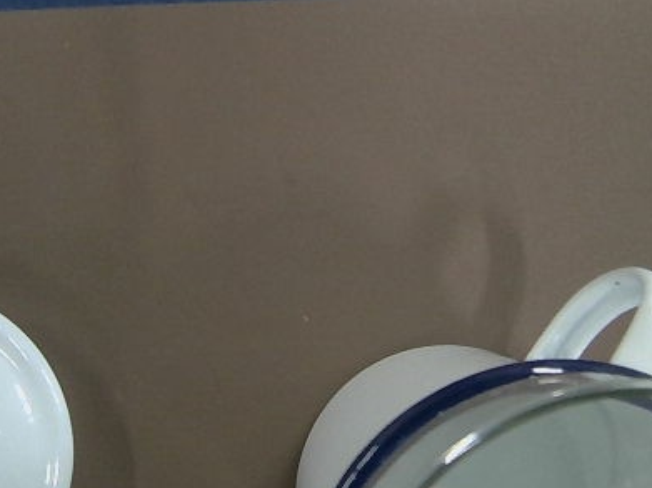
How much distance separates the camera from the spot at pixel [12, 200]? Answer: ~252 mm
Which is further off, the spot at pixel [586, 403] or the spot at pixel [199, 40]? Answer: the spot at pixel [199, 40]
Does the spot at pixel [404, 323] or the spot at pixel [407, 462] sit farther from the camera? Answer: the spot at pixel [404, 323]
